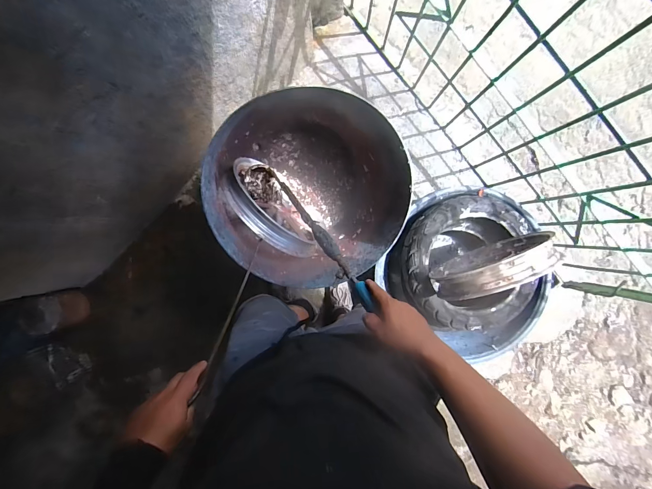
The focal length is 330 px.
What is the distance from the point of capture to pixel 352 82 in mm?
1406

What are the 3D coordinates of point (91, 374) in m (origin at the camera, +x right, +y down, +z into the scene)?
(-0.960, 0.533, 1.367)

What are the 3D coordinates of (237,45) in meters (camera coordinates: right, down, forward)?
(-0.248, -0.560, 0.939)

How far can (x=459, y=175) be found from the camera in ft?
4.771

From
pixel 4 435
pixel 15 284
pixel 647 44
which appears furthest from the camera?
pixel 647 44

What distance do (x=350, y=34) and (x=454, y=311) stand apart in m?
1.215

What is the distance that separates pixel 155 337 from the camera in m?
1.385

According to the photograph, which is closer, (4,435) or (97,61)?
(97,61)

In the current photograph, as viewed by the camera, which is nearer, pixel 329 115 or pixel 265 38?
pixel 265 38

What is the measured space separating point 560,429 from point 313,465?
187.4 cm

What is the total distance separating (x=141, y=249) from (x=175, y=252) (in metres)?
0.134

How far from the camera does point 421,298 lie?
114.8 centimetres

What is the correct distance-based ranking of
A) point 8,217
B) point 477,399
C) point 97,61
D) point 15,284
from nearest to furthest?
point 477,399
point 97,61
point 8,217
point 15,284

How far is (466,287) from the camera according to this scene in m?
0.962

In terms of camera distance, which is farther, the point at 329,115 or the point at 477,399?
the point at 329,115

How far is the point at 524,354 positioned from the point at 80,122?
6.104 feet

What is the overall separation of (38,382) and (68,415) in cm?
22.2

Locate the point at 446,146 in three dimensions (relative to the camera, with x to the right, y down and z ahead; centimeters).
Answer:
(53.1, -43.1, 146.2)

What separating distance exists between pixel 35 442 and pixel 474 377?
1.757 m

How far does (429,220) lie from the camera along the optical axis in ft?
3.823

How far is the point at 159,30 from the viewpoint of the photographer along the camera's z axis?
0.711 m

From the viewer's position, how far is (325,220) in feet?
4.061

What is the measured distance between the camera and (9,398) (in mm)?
1212
